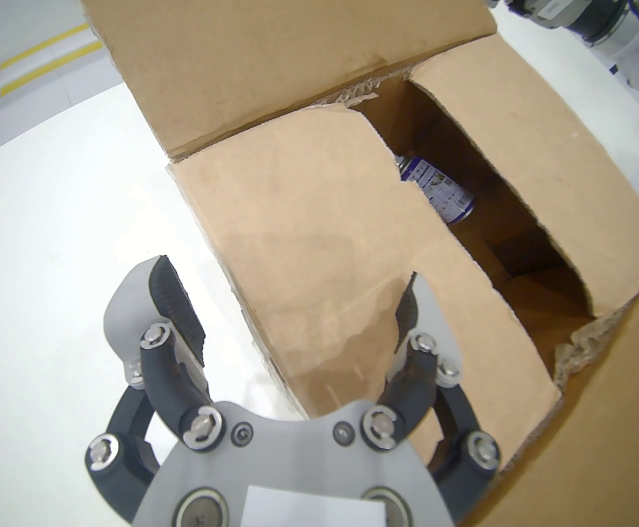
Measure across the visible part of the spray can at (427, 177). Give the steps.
Physical size ≈ 10.7 cm
Edges: (405, 156), (466, 216)
Size in the image = √((466 − 405)² + (216 − 156)²) = 86 px
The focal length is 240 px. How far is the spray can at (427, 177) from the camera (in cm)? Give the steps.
Distance from the camera = focal length × physical size / size in the image = 240 × 10.7 / 86 = 29.9 cm
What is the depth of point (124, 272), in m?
0.27
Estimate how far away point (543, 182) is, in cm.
16.2
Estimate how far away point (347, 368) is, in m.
0.12
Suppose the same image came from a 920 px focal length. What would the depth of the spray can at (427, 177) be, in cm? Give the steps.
Distance from the camera = focal length × physical size / size in the image = 920 × 10.7 / 86 = 114.5 cm
